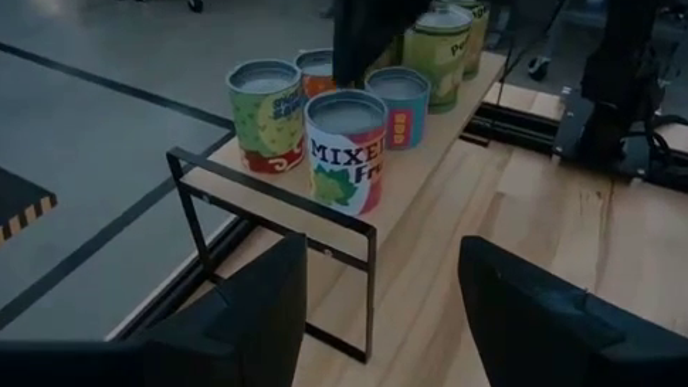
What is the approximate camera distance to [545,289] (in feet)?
0.25

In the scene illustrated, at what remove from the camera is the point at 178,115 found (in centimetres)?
239.1

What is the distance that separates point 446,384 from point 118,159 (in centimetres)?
205.8

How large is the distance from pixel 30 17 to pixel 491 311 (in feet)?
14.20

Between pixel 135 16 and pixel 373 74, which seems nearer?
pixel 373 74

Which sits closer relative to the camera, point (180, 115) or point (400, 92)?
point (400, 92)

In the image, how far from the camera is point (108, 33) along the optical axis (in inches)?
125.63

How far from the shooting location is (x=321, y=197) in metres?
0.39

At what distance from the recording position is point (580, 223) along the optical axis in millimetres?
578

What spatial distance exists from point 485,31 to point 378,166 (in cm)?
27.1

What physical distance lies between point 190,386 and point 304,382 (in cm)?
41.9

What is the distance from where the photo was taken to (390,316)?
0.48 m

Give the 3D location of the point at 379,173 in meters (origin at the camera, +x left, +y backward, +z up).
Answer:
(-0.029, -0.376, 0.016)

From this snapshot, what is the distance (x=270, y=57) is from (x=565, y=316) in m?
2.98

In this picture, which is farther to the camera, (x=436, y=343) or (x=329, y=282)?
(x=329, y=282)

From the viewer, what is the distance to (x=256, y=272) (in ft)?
0.27

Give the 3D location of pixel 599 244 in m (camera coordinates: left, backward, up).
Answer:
(-0.310, -0.551, -0.062)

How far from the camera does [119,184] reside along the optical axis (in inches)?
77.65

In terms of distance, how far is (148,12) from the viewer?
136.39 inches

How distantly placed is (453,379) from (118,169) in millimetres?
1990

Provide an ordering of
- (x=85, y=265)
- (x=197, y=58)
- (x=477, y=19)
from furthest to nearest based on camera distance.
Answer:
1. (x=197, y=58)
2. (x=85, y=265)
3. (x=477, y=19)

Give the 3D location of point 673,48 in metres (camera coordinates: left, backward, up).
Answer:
(-1.916, -2.596, 0.842)

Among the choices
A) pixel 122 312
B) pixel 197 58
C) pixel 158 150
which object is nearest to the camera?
pixel 122 312
